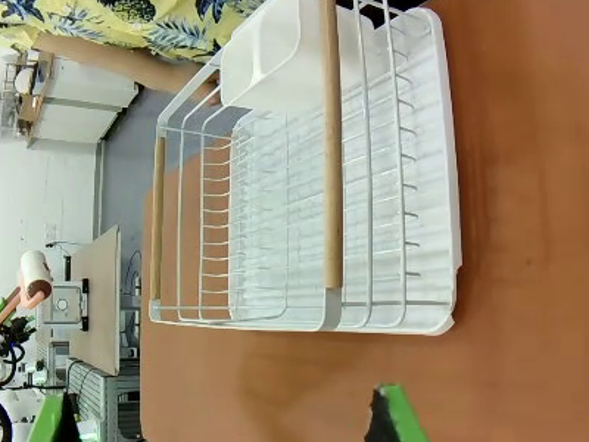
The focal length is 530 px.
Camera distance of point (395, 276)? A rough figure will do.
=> I'd estimate 52 cm.
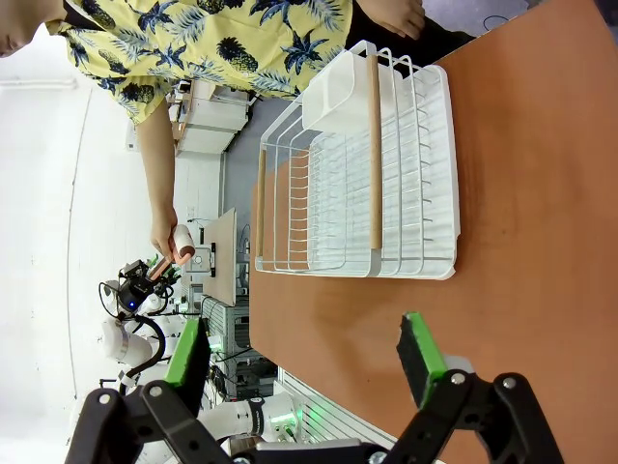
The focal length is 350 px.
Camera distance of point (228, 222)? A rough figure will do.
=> I'd estimate 196 cm.
